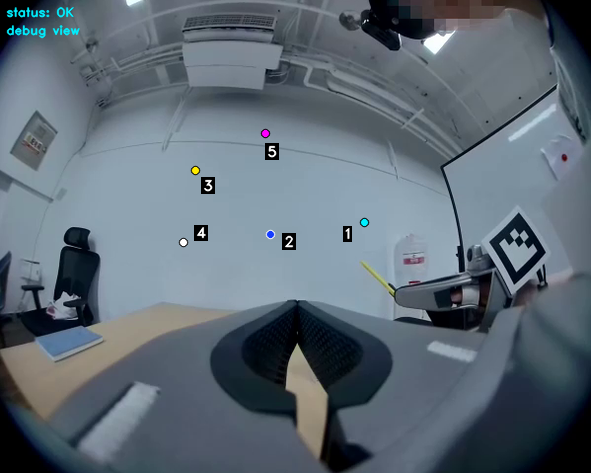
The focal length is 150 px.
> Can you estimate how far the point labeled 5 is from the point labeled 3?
approx 0.717 metres
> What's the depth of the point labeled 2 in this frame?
Around 1.058 metres.
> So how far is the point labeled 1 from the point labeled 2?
~0.847 metres
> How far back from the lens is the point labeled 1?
Looks like 1.286 metres.
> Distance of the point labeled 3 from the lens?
0.993 metres or so.
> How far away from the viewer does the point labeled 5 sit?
Roughly 1.212 metres.
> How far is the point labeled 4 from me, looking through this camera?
Around 0.889 metres.
